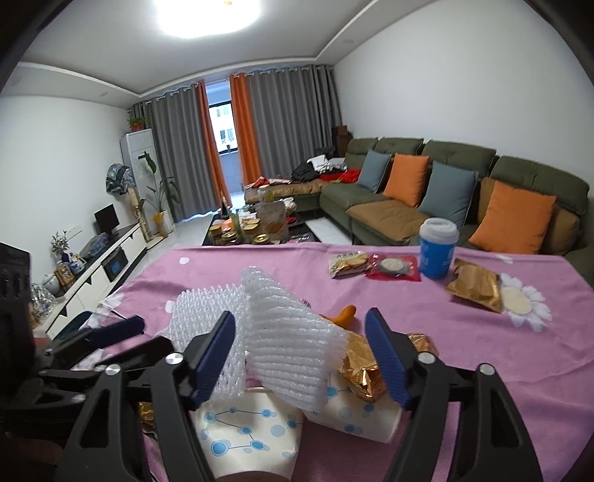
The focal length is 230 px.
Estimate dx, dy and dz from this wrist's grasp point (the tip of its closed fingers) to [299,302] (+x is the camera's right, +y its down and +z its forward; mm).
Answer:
(0, -11, 3)

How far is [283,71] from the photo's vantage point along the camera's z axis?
289.1cm

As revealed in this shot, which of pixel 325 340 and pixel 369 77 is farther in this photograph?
pixel 369 77

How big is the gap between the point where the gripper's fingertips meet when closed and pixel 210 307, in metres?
0.088

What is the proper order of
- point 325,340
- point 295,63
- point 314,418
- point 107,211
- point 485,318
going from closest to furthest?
point 325,340
point 314,418
point 485,318
point 107,211
point 295,63

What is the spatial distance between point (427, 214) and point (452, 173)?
1.143ft

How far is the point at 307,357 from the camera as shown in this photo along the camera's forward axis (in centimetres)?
11.1

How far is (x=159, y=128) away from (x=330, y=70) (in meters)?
3.159

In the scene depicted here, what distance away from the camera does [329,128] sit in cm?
349.8

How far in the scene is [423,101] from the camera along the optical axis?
1550 millimetres

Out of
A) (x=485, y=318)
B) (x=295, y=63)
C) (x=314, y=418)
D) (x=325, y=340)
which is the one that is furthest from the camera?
(x=295, y=63)

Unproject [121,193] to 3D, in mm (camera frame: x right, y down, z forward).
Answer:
(-2559, -961, 2475)

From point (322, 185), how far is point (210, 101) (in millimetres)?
2684

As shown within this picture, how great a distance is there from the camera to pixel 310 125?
11.261 ft

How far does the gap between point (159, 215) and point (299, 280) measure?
3464 mm

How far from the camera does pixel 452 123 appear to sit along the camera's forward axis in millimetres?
1329

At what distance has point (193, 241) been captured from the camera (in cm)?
266.1

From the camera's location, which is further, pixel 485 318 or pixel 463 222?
pixel 463 222

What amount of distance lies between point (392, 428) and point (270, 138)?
3.977 meters

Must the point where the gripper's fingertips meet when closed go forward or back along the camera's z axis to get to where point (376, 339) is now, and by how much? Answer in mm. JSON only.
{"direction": "back", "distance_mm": 33}

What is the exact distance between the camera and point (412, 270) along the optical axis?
313mm

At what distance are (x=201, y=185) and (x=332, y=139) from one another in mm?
2384

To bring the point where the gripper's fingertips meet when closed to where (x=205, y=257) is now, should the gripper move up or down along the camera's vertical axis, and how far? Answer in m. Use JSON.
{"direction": "up", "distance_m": 0.041}

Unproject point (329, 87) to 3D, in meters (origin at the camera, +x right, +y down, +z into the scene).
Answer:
(0.554, -3.033, 3.159)

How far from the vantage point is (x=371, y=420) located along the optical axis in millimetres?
120

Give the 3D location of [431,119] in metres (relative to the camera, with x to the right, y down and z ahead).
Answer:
(1.237, -1.298, 1.542)

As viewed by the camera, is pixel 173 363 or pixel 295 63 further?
pixel 295 63
